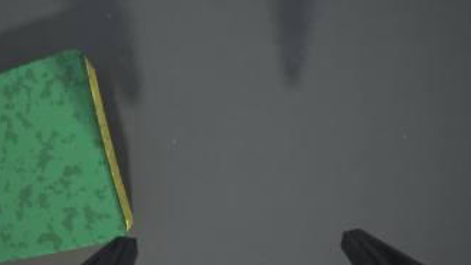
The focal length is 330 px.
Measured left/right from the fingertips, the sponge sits 0.08 meters to the left.
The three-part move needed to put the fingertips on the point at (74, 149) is 0.05 meters to the left, 0.02 meters up and 0.02 meters forward.
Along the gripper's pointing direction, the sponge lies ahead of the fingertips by 0.02 meters.
